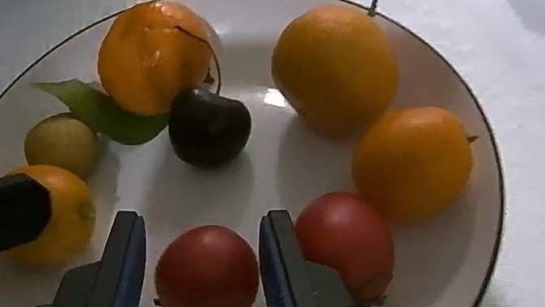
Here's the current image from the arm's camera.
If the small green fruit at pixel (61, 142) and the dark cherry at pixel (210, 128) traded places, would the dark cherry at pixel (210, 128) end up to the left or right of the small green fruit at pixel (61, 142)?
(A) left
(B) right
A
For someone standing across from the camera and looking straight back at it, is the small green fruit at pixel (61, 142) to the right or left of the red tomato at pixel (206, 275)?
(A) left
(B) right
B
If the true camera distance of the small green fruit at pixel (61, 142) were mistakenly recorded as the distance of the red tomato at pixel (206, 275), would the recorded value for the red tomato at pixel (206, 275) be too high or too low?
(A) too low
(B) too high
B
